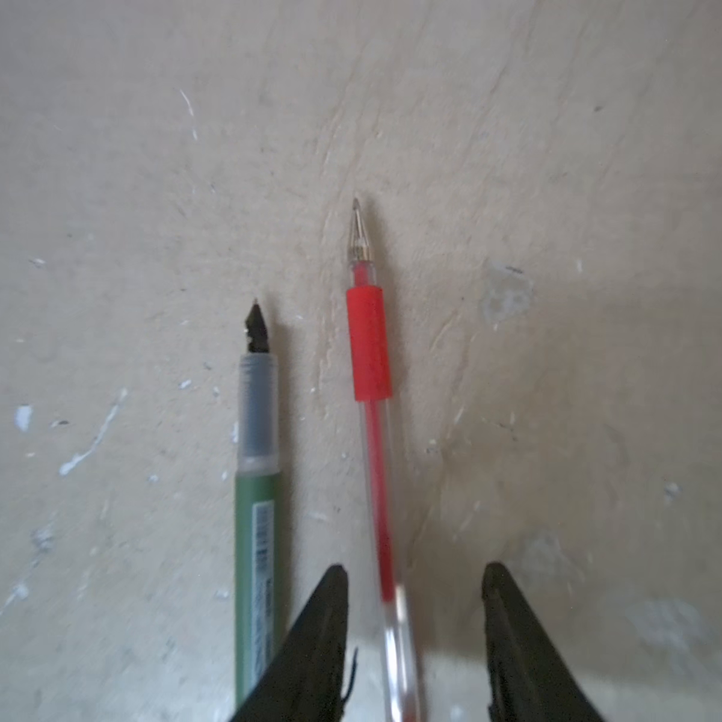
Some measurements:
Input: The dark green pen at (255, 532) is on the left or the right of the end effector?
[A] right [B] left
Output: B
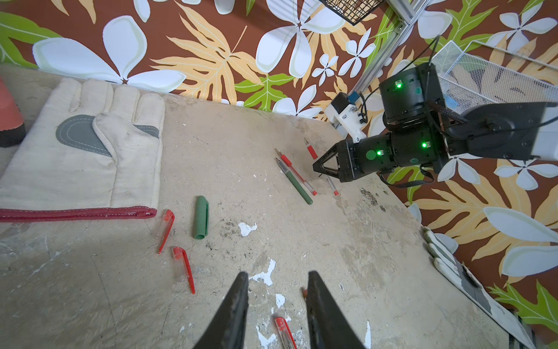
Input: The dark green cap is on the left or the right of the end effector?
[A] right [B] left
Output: B
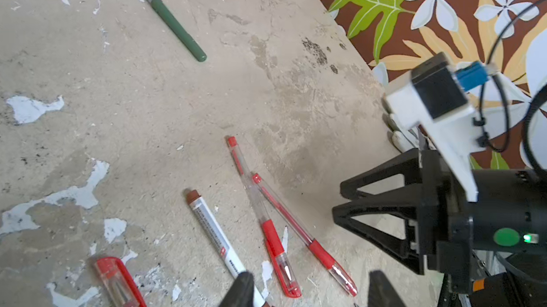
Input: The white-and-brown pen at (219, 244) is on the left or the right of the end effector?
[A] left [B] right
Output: A
